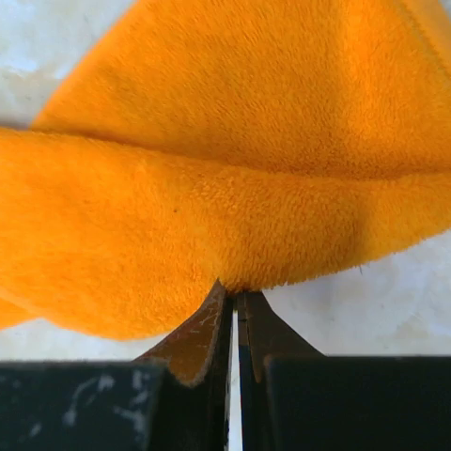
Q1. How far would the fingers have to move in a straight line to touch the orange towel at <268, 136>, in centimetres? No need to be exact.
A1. 5 cm

